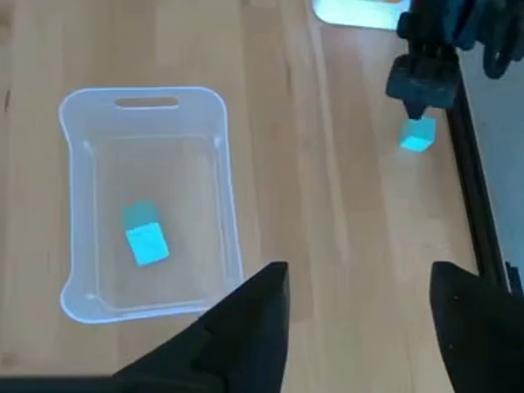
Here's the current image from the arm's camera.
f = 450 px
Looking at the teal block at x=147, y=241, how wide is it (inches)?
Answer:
1.2
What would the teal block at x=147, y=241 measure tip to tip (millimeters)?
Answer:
59
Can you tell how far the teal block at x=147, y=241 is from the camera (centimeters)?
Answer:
41.5
